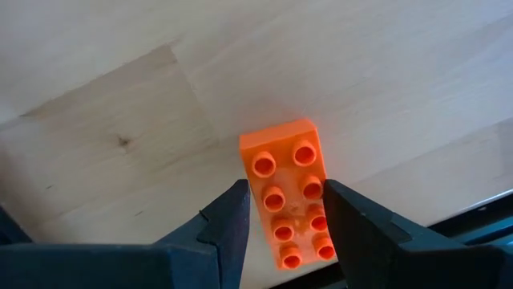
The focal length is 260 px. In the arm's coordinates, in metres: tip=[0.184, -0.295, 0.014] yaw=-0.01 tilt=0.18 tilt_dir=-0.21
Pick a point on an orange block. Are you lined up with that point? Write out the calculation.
Orange block: at (288, 193)
Spot straight below the gripper: (282, 193)
Gap right in the image ~ 0.002 m
Gap up in the image ~ 0.000 m
Image right, in the arm's axes = (cos(yaw), sin(yaw)) = (cos(-0.01), sin(-0.01)) = (1.000, -0.010)
Image up, in the arm's axes = (-sin(yaw), cos(yaw)) = (0.010, 1.000)
Move = gap right * image right + gap up * image up = 0.002 * (1.000, -0.010) + 0.000 * (0.010, 1.000) = (0.002, 0.000) m
Target = tip + move = (0.184, -0.295) + (0.002, 0.000) = (0.186, -0.295) m
Length of the move = sqrt(0.002**2 + 0.000**2) = 0.002 m
Lined up (within 0.02 m)? 0.002 < 0.02, so yes
